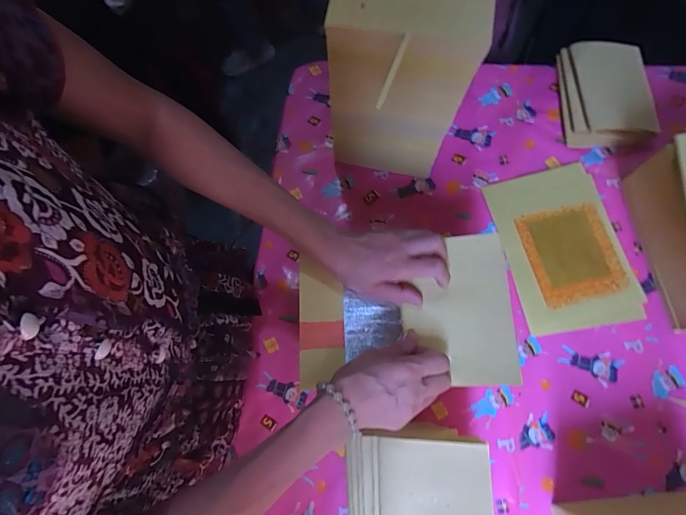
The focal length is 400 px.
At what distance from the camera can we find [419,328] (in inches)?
17.63

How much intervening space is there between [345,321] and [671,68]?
685 mm

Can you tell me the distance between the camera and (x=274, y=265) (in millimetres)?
643

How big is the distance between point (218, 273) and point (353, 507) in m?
0.33

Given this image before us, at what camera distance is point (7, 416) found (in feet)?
0.63

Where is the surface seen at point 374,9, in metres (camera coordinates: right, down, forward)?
(0.031, -0.246, 0.398)

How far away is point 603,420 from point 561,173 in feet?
1.19

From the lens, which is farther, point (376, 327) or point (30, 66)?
point (376, 327)

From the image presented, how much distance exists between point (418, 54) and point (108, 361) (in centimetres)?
39.3

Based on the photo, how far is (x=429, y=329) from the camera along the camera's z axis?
0.45 metres

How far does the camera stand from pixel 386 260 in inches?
16.53

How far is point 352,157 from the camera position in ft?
2.16

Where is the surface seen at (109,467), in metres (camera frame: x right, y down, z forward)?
(-0.152, 0.137, 0.262)

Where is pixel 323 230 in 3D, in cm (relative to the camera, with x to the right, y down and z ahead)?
(-2.2, -2.9, 43.6)

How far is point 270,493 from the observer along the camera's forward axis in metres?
0.34

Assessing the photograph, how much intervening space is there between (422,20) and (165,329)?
361 millimetres

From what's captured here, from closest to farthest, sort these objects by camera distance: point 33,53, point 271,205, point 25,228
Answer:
point 25,228 < point 33,53 < point 271,205

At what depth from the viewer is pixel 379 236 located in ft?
1.44

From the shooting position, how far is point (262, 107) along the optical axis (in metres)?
1.65

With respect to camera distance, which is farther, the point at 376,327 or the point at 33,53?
the point at 376,327

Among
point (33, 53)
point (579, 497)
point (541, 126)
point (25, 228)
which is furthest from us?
point (541, 126)

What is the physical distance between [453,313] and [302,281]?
175 millimetres

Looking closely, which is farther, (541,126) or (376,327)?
(541,126)
